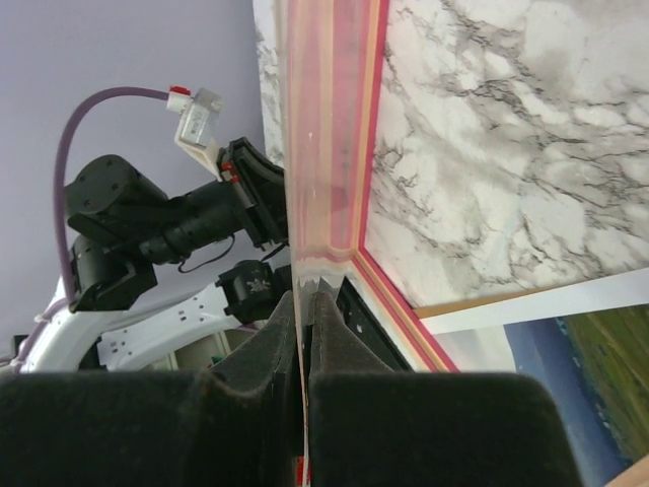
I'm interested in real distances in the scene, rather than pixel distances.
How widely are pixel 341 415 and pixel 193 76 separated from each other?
0.714m

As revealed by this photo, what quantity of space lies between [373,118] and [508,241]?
0.564 feet

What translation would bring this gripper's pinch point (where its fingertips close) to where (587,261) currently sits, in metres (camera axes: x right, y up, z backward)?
(0.146, 0.011, -0.062)

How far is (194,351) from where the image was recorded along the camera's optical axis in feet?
8.123

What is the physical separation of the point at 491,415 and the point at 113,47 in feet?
2.297

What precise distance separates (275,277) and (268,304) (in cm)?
4.9

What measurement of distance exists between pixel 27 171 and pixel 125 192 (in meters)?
0.427

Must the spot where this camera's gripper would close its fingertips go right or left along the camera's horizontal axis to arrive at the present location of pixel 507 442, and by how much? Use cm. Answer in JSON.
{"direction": "right", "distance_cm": 2.0}

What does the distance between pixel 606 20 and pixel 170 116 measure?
25.13 inches

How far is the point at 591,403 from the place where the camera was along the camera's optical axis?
0.228 m

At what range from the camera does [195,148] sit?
34.3cm

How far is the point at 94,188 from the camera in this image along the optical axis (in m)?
0.335

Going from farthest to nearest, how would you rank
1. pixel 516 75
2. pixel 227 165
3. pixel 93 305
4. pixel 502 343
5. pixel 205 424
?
pixel 93 305 → pixel 227 165 → pixel 502 343 → pixel 516 75 → pixel 205 424

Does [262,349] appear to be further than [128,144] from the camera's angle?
No

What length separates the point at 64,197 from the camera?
338mm

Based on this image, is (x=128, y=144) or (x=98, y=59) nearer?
(x=98, y=59)

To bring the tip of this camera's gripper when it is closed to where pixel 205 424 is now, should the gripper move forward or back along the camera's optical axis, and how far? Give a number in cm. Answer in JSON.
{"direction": "back", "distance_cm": 11.6}

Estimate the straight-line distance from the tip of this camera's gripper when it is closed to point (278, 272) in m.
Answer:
0.463

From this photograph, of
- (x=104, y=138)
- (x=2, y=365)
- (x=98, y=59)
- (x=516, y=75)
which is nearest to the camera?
(x=516, y=75)

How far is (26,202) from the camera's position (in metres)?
0.651

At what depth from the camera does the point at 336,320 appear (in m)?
0.108

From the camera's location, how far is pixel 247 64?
67.0cm

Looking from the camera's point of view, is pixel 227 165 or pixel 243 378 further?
pixel 227 165

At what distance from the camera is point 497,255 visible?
27.1 centimetres

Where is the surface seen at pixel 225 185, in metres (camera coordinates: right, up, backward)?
(-0.096, 0.057, -0.377)

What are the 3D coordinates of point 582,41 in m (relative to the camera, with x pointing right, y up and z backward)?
(0.118, 0.095, -0.182)

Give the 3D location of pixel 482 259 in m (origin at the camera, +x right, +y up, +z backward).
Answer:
(0.112, -0.010, -0.286)
